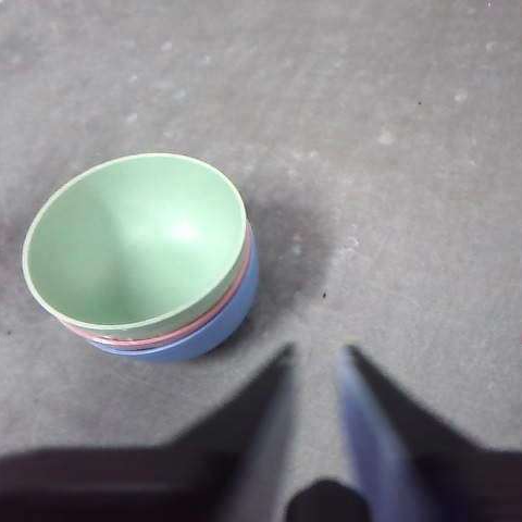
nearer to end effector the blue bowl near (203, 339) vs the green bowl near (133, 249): the blue bowl
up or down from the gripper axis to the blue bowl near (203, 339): down
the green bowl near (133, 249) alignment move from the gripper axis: 16.0 cm left; 7.3 cm down
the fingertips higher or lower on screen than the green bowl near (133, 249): lower
